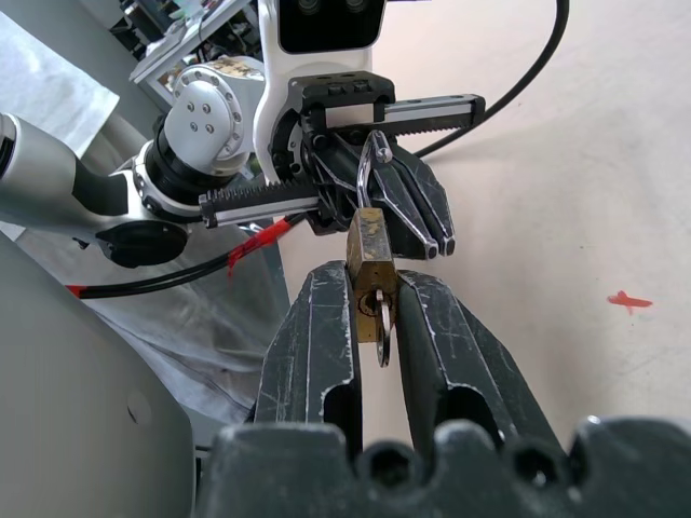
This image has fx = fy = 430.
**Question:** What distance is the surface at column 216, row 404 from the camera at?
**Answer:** Close to 807 millimeters.

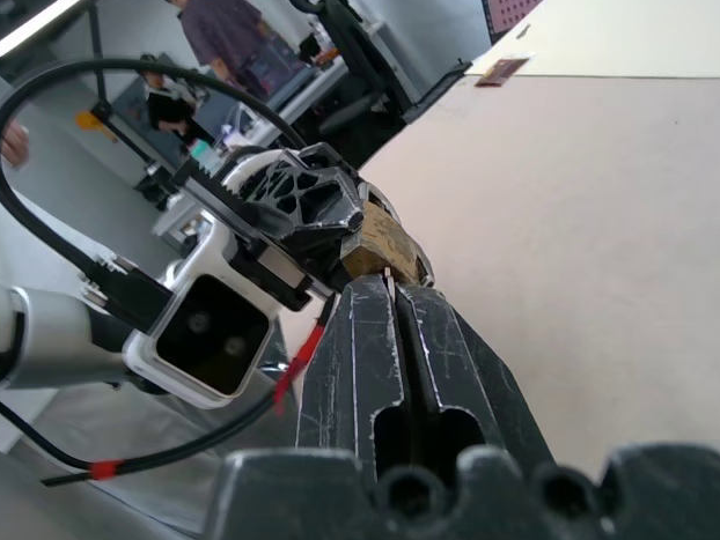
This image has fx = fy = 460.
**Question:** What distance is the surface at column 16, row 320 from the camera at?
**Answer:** Close to 264 millimeters.

